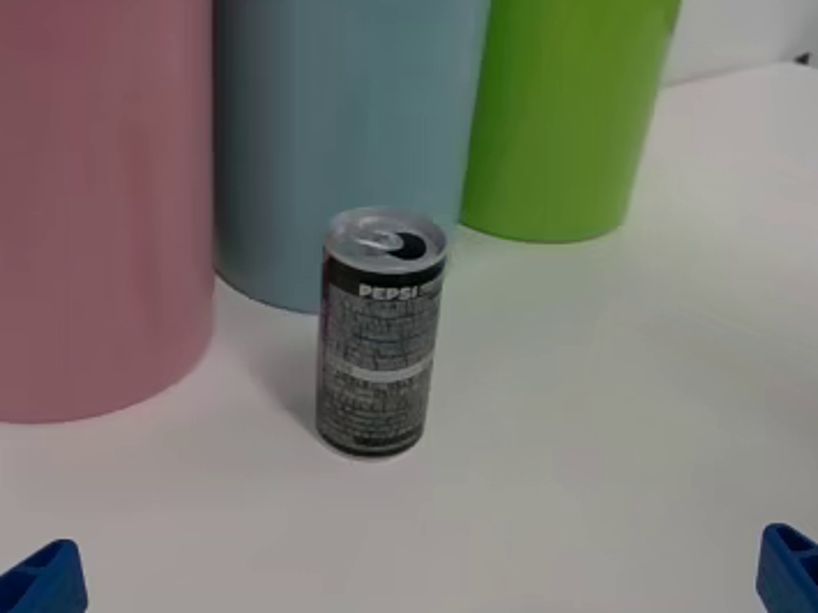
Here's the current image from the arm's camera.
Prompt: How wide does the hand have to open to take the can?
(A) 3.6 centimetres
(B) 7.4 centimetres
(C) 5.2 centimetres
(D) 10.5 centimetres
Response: C

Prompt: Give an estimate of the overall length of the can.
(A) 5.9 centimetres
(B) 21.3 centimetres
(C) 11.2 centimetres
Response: C

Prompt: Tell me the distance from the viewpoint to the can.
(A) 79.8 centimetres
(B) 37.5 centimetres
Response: B

